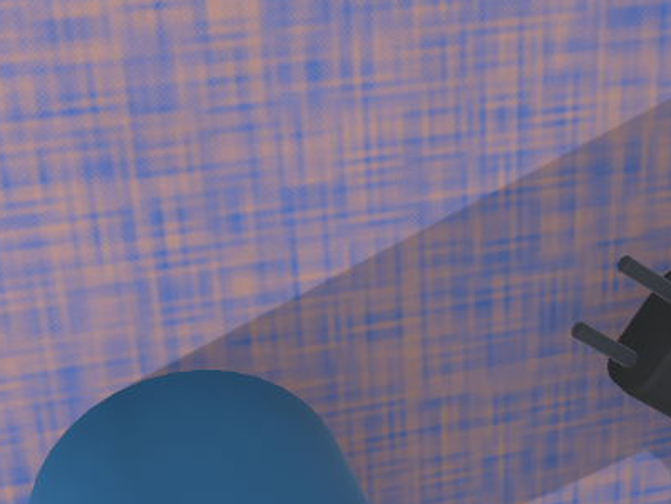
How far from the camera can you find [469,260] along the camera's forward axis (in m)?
0.29

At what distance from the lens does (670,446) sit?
12.71 inches

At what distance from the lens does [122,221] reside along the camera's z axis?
26.3cm

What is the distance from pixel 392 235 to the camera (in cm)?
28.0

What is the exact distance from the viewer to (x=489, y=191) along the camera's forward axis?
0.28 metres

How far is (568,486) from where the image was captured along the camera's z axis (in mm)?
319

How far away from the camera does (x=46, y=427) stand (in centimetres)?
27.5
